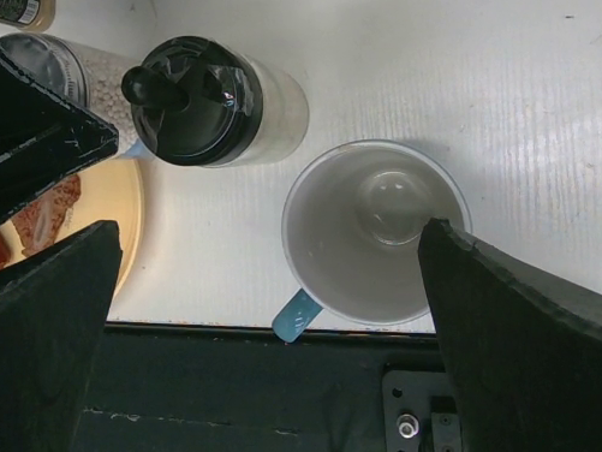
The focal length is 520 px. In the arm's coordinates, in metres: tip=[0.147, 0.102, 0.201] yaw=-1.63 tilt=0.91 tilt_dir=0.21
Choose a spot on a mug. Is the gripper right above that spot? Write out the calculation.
Mug: pixel (373, 188)
Going straight down, the gripper lands at: (367, 192)
Gap right in the picture ≈ 0.003 m
Gap up in the picture ≈ 0.002 m
Picture right, in the arm's axes = (cos(yaw), sin(yaw)) = (cos(-1.63), sin(-1.63)) = (-0.059, -0.998)
Picture up, in the arm's axes = (-sin(yaw), cos(yaw)) = (0.998, -0.059)
Move = gap right · picture right + gap up · picture up = 0.003 · (-0.059, -0.998) + 0.002 · (0.998, -0.059) = (0.002, -0.003) m
Goal = tip + move = (0.147, 0.102) + (0.002, -0.003) = (0.149, 0.099) m
Distance to move = √(0.002² + (-0.003)²) = 0.004 m
Lined up (within 0.02 m)? 0.004 < 0.02, so yes
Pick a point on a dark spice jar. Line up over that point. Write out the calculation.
Dark spice jar: pixel (12, 0)
Going straight down, the gripper lands at: (367, 192)
Gap right in the picture ≈ -0.244 m
Gap up in the picture ≈ 0.133 m
Picture right, in the arm's axes = (cos(yaw), sin(yaw)) = (cos(-1.63), sin(-1.63)) = (-0.059, -0.998)
Picture up, in the arm's axes = (-sin(yaw), cos(yaw)) = (0.998, -0.059)
Move = gap right · picture right + gap up · picture up = -0.244 · (-0.059, -0.998) + 0.133 · (0.998, -0.059) = (0.147, 0.236) m
Goal = tip + move = (0.147, 0.102) + (0.147, 0.236) = (0.294, 0.338) m
Distance to move = √(0.147² + 0.236²) = 0.278 m
Already lined up (within 0.02 m)? 0.278 ≥ 0.02, so no
